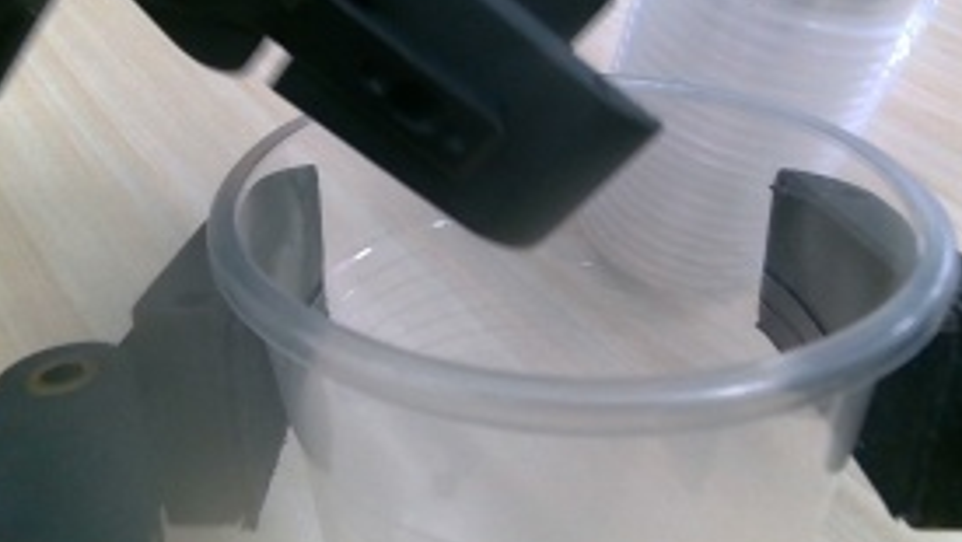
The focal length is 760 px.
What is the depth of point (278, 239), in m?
0.088
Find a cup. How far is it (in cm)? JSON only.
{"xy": [568, 435], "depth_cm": 5.6}
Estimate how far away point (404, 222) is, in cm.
11.8
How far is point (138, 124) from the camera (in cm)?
24.8
